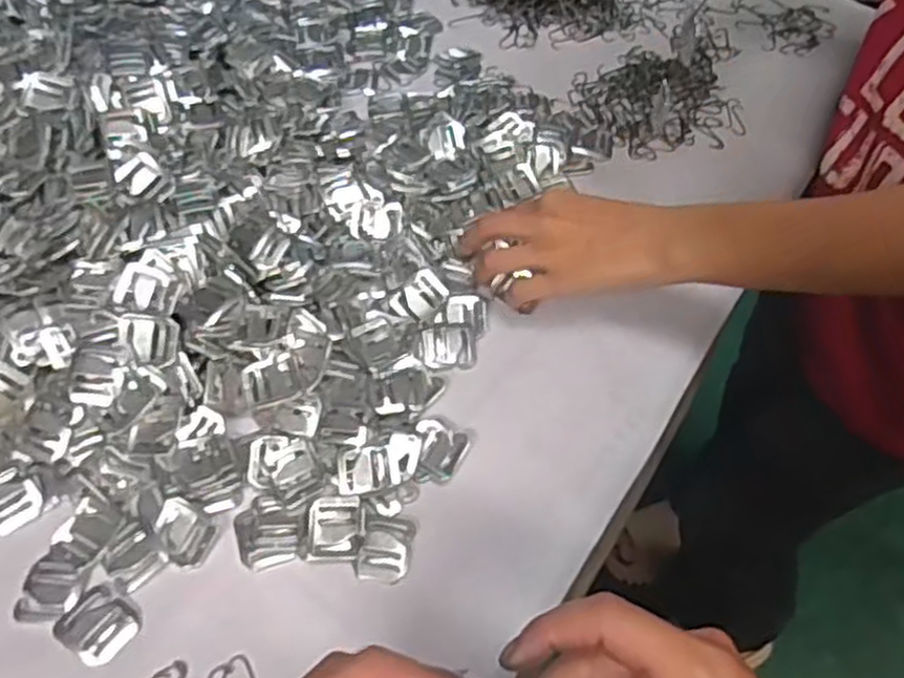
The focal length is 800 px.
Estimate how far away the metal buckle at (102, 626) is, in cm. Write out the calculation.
Opposite edges: (73, 653), (129, 597)
Real span: about 4.1 cm
Span in pixels = sqrt((129 - 73)^2 + (653 - 597)^2) = 79 px
Depth = focal length * real span / span in pixels = 800 * 4.1 / 79 = 41.5 cm
